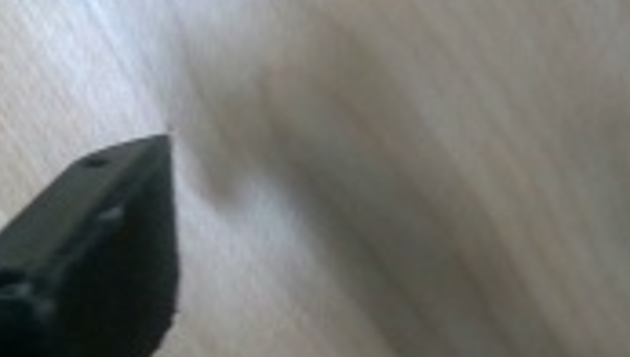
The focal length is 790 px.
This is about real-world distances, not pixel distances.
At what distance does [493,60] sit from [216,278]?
5.6cm

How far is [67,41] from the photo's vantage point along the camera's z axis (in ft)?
0.389

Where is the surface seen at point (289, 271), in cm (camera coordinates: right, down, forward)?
(-0.4, 1.5, 12.8)

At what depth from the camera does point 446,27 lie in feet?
0.369

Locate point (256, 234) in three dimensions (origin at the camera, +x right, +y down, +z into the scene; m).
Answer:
(-0.009, 0.009, 0.126)

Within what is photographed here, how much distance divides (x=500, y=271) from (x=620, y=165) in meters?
0.025

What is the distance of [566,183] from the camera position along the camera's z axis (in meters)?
0.119

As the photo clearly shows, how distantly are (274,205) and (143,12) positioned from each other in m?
0.035

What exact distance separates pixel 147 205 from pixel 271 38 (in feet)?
0.124

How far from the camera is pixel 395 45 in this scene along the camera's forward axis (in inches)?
4.49

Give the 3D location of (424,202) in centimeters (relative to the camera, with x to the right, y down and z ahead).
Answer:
(1.7, 0.4, 12.2)

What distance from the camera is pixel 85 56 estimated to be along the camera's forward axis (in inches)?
4.68

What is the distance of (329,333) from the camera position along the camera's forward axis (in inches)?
5.16

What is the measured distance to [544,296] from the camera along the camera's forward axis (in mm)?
125

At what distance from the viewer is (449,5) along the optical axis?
0.366ft

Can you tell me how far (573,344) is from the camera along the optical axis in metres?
0.128
